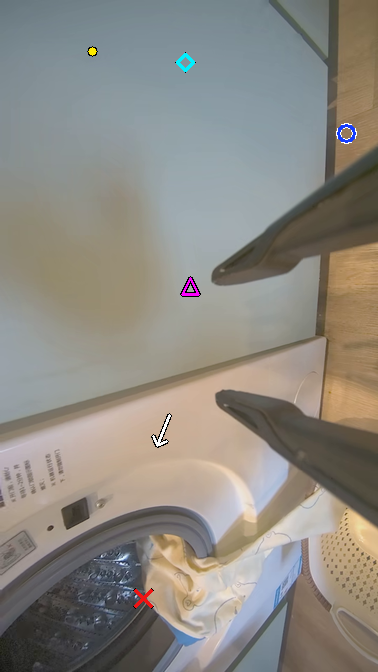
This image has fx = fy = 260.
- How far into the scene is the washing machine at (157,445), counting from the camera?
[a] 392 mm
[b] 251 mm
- b
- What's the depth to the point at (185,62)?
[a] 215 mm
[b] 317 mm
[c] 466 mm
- a
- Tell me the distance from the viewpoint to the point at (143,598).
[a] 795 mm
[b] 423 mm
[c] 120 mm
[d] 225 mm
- b
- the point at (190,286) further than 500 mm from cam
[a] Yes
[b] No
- b
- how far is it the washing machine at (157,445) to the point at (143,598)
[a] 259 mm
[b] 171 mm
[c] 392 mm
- c
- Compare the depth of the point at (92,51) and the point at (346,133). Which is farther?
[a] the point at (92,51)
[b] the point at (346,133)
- b
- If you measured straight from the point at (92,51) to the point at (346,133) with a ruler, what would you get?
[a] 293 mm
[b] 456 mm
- b
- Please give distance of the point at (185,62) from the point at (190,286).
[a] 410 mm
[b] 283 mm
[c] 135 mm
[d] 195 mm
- d
